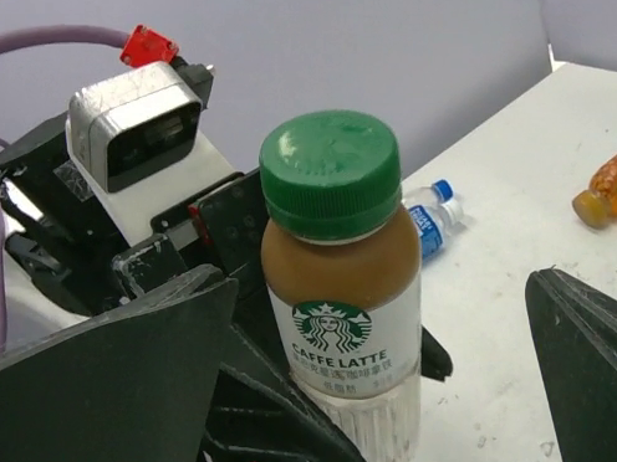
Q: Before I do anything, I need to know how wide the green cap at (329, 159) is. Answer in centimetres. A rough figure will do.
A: About 4 centimetres, judging by the image.
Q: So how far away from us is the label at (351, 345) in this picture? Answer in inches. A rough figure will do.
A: Its depth is about 7 inches.
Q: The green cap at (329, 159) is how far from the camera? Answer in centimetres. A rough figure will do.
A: Its depth is about 15 centimetres.
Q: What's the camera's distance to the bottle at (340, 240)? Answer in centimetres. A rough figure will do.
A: That's 15 centimetres.
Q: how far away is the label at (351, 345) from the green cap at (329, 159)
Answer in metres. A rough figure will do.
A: roughly 0.06 metres
